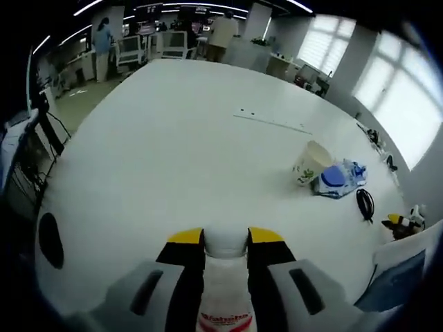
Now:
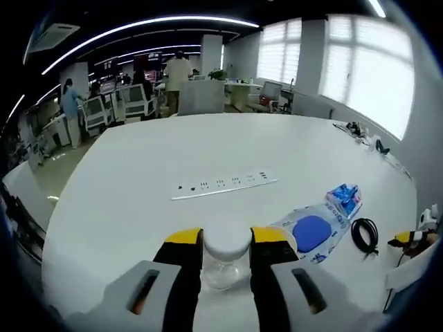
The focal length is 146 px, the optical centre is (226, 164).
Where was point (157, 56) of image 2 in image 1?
[205, 10]
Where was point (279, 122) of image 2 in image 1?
[315, 100]
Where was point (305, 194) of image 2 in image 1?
[329, 152]
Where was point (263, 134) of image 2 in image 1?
[302, 102]
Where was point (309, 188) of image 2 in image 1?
[332, 150]
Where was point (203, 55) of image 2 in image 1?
[249, 22]
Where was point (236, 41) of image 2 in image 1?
[284, 18]
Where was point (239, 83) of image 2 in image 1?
[279, 57]
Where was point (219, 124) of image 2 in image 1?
[266, 82]
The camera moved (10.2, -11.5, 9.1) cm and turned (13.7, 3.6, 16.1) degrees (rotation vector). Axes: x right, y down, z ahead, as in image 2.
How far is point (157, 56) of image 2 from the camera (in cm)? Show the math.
Same point in image 1: (205, 10)
Lens distortion: too large to triangulate
Depth ≈ 212.8 cm
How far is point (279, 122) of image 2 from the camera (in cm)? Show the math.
Same point in image 1: (315, 100)
Lens distortion: too large to triangulate
Depth ≈ 80.3 cm
